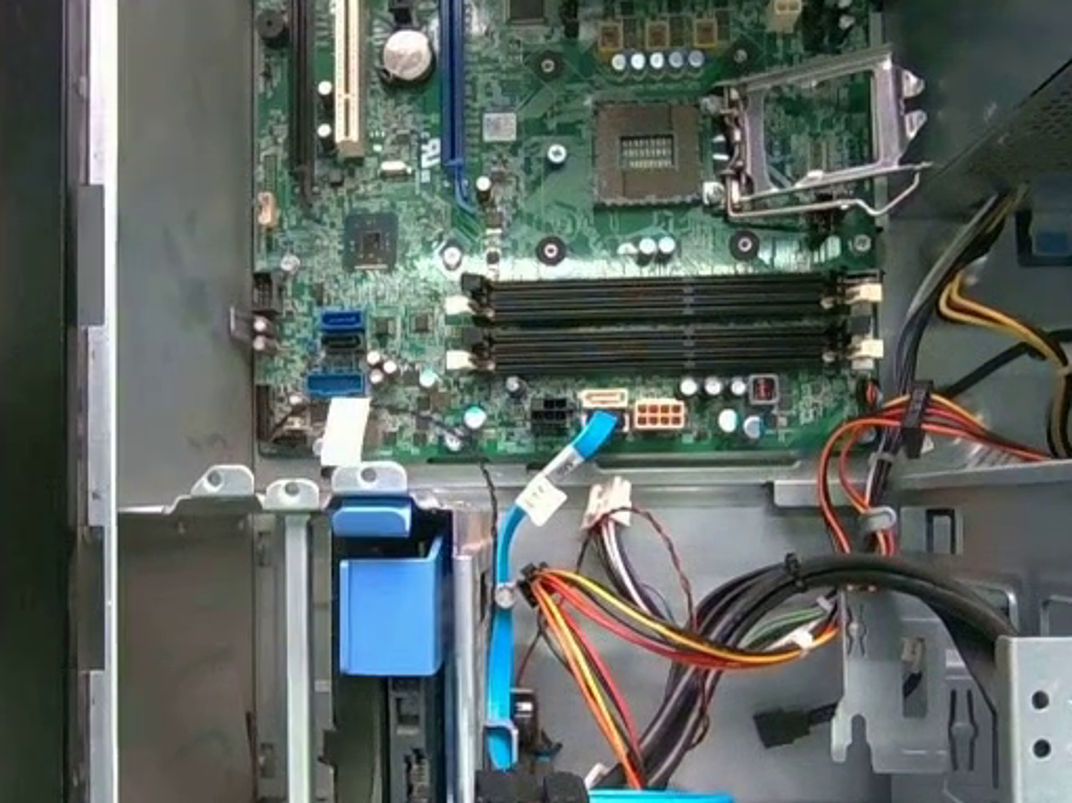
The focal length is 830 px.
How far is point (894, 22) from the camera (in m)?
0.31
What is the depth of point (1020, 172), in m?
0.28
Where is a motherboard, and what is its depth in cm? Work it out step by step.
Position in the image: (556, 198)
Endpoints: (256, 218), (875, 218)
Span in pixels = 875 - 256 = 619 px
Real span: about 24.1 cm
Distance = focal length * real span / span in pixels = 830 * 24.1 / 619 = 32.3 cm
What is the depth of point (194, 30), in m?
0.29
